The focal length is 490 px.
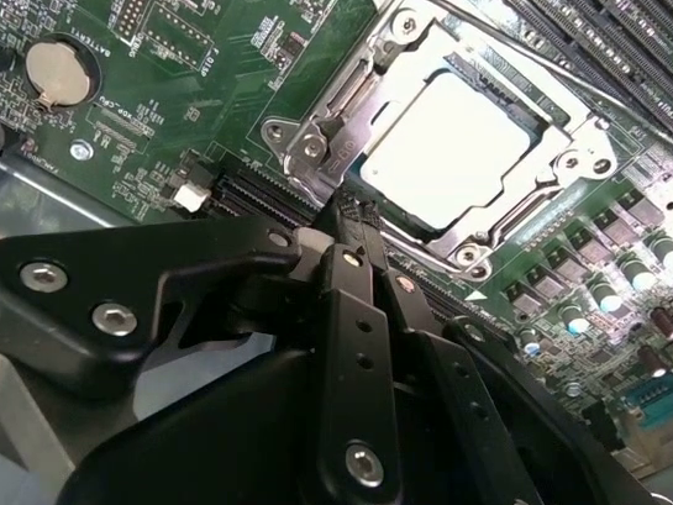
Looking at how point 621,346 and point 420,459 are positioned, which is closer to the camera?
point 420,459

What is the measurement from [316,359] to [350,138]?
0.091 metres

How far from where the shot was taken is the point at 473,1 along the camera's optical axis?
0.137 metres

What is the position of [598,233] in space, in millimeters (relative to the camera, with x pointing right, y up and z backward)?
(94, 7, -179)

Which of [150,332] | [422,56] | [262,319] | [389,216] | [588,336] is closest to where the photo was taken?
[150,332]

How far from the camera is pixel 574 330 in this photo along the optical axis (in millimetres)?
196

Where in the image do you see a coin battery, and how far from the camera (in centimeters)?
(57, 68), 14.6 centimeters

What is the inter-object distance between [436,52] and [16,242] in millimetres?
118

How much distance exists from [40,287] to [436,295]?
15.5 centimetres

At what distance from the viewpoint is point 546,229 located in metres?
0.180

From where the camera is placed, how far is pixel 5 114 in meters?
0.161

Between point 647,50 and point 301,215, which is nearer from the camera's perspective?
point 647,50

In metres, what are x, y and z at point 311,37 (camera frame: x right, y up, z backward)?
(-0.007, 0.064, -0.145)

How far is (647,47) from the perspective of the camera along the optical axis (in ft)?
0.469

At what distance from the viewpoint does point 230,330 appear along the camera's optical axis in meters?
0.105

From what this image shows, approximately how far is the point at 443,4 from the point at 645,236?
11.2 centimetres

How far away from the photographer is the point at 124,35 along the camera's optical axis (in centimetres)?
14.6

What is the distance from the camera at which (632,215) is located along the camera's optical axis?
0.169m

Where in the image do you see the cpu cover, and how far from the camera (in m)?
[513, 210], 0.170 m
